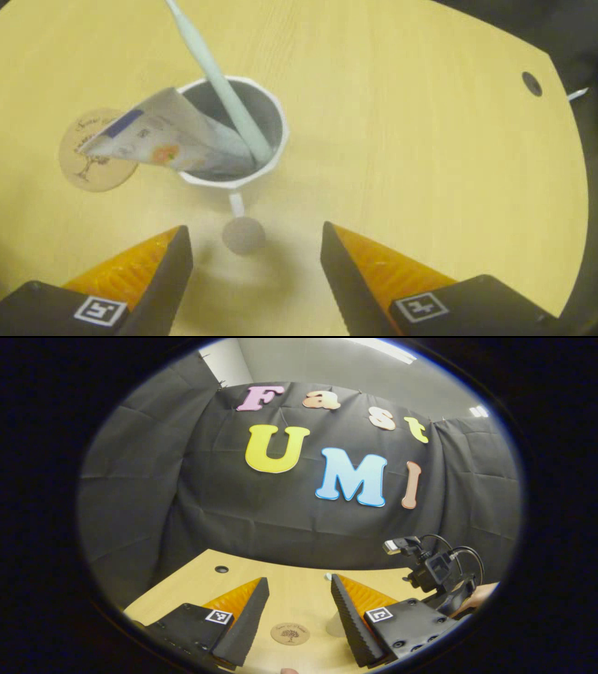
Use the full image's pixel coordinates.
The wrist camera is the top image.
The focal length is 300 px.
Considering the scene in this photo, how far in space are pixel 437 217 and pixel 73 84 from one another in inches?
16.53

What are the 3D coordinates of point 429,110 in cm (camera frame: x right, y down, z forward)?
(15.2, -6.8, 30.6)

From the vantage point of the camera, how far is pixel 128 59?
26.9cm

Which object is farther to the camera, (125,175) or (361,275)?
(125,175)

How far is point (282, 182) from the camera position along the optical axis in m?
0.253

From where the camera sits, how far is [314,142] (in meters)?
0.270

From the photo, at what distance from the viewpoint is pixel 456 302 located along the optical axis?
0.244ft

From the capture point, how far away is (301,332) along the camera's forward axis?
0.690 feet

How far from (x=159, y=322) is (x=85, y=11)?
1.485 ft

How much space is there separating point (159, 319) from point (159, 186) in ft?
0.553

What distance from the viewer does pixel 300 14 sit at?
333mm

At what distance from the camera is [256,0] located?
1.087 ft

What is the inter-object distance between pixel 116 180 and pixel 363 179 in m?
0.224

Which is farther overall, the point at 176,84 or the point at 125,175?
the point at 176,84

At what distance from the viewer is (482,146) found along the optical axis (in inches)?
11.84

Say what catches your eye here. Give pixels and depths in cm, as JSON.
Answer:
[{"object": "desktop", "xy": [421, 164], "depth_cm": 28.0}]

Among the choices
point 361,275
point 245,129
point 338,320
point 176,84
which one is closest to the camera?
point 361,275

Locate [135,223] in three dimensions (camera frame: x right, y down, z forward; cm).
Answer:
(-13.6, 6.0, 21.9)
